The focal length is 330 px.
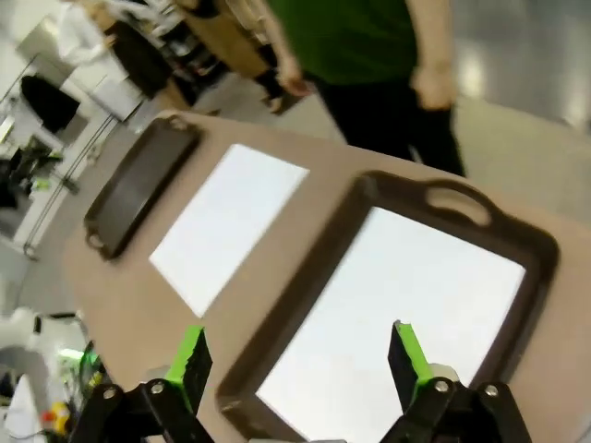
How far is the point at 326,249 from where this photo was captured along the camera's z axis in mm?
436

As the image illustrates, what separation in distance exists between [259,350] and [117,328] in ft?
1.215

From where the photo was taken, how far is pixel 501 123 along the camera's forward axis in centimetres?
132.1

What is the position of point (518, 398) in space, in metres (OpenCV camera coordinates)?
(0.227, 0.171, 0.256)

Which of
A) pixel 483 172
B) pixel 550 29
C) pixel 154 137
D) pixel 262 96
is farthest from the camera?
pixel 262 96

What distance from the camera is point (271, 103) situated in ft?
6.983

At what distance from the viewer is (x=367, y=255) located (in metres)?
0.414

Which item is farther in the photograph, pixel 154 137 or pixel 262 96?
pixel 262 96

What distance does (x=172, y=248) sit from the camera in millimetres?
615

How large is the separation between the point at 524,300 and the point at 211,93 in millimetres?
2959

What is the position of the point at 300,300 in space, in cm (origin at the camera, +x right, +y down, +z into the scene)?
(0.5, 8.9, 42.6)

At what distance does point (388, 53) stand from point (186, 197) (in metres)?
0.496

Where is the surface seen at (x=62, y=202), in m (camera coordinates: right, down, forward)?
(-3.263, -0.402, 3.841)

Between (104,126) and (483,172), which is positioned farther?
(104,126)

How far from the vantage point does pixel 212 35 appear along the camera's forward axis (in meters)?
1.724

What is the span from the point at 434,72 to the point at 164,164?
63.8cm

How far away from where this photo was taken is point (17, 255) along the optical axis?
11.474 ft

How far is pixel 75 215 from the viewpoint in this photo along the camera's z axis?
3352 millimetres

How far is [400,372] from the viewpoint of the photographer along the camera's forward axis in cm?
11.4

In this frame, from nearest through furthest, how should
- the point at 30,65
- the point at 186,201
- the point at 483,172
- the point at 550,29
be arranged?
the point at 186,201
the point at 483,172
the point at 550,29
the point at 30,65

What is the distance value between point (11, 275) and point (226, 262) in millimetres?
4921

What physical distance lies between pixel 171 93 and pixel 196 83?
36.26 inches

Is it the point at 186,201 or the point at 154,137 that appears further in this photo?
the point at 154,137
